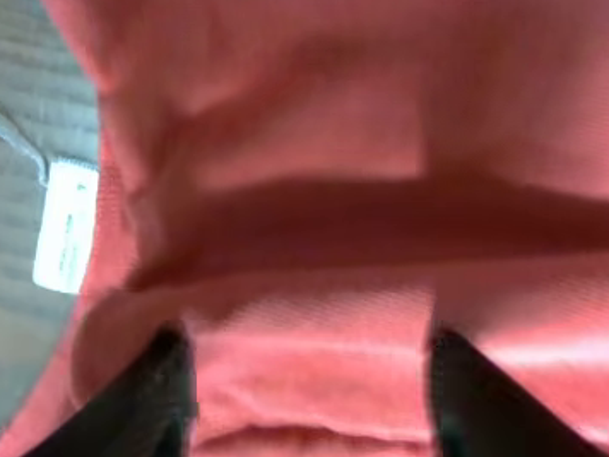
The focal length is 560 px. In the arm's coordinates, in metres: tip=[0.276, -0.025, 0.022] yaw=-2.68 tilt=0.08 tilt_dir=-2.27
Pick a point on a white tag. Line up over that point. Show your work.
White tag: at (64, 242)
Going straight down, the gripper lands at: (300, 323)
Offset right in the picture ≈ -0.051 m
Offset up in the picture ≈ 0.004 m
Picture right, in the arm's axes = (cos(yaw), sin(yaw)) = (cos(-2.68), sin(-2.68)) = (-0.895, -0.445)
Picture up, in the arm's axes = (-sin(yaw), cos(yaw)) = (0.445, -0.895)
Move = offset right × picture right + offset up × picture up = -0.051 × (-0.895, -0.445) + 0.004 × (0.445, -0.895) = (0.047, 0.019) m
Goal = tip + move = (0.276, -0.025) + (0.047, 0.019) = (0.323, -0.006) m
Length of the move = √(0.047² + 0.019²) = 0.051 m
Lined up to begin with (within 0.02 m)? 0.051 ≥ 0.02, so no
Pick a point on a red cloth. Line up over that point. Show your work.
Red cloth: at (449, 127)
Going straight down, the gripper lands at: (300, 323)
Offset right in the picture ≈ 0.028 m
Offset up in the picture ≈ 0.034 m
Picture right, in the arm's axes = (cos(yaw), sin(yaw)) = (cos(-2.68), sin(-2.68)) = (-0.895, -0.445)
Picture up, in the arm's axes = (-sin(yaw), cos(yaw)) = (0.445, -0.895)
Move = offset right × picture right + offset up × picture up = 0.028 × (-0.895, -0.445) + 0.034 × (0.445, -0.895) = (-0.010, -0.043) m
Goal = tip + move = (0.276, -0.025) + (-0.010, -0.043) = (0.266, -0.068) m
Length of the move = √((-0.010)² + (-0.043)²) = 0.044 m
Lined up to begin with (within 0.02 m)? 0.044 ≥ 0.02, so no
